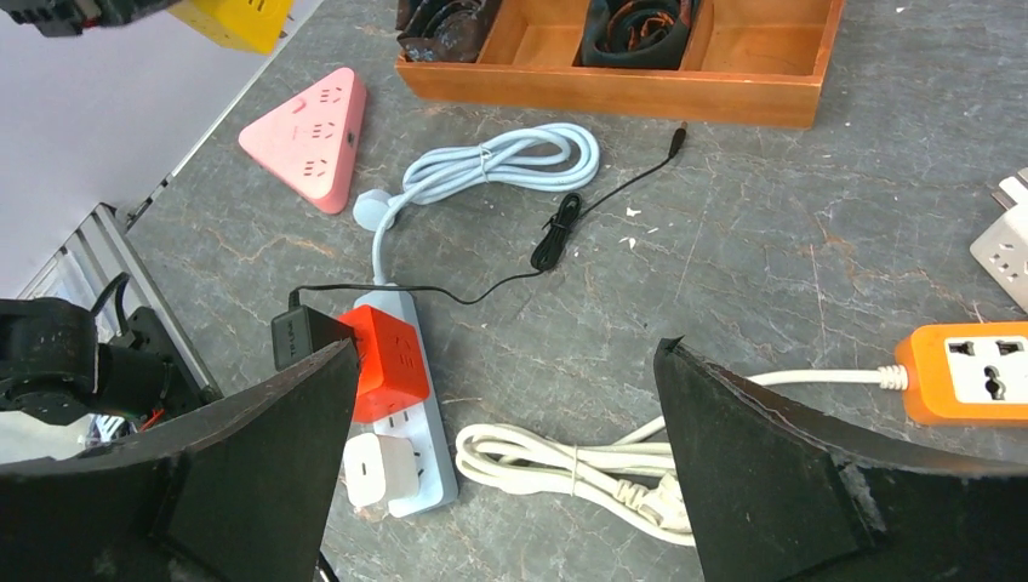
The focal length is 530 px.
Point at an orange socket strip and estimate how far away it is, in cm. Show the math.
Location: (961, 358)
Edges: (961, 324), (961, 423)
Apparent size = 423 − 324 = 99 px
Physical size ≈ 5.1 cm
Distance from the camera = focal length × physical size ÷ apparent size = 530 × 5.1 ÷ 99 = 27.3 cm
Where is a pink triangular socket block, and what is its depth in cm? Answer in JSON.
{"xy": [301, 140], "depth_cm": 50.5}
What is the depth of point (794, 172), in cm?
35.9
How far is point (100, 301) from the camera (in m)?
0.581
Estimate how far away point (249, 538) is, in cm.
8.8
